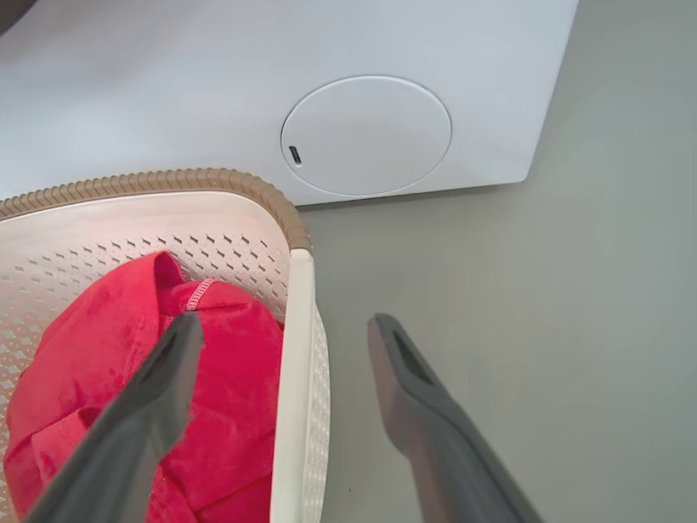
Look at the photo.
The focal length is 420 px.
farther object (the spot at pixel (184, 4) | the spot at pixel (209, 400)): the spot at pixel (209, 400)
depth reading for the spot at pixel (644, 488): 24.8 cm
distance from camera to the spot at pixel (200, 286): 26.1 cm
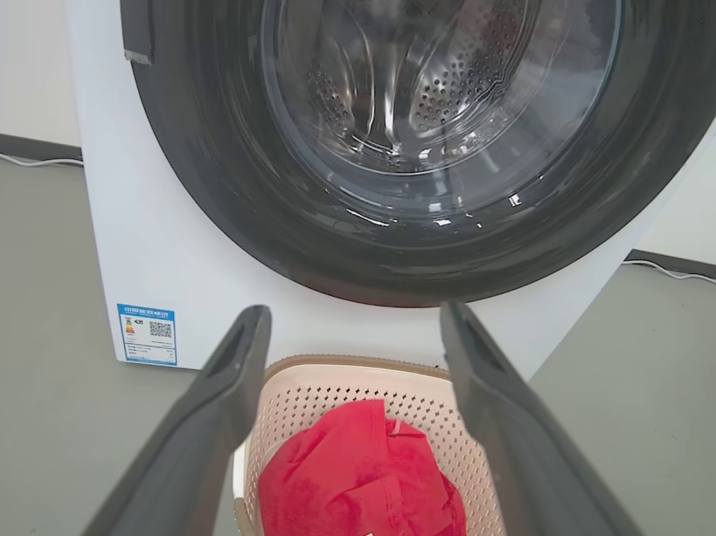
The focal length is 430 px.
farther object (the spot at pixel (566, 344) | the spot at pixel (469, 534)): the spot at pixel (566, 344)
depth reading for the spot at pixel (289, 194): 41.5 cm
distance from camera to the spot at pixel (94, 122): 37.9 cm
